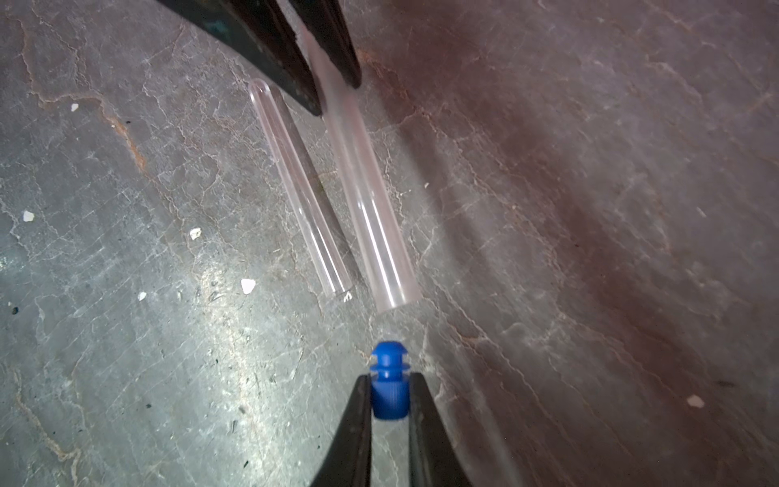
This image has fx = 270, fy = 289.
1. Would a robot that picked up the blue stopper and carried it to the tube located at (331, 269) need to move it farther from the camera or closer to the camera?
farther
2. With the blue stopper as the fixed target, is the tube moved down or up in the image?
down
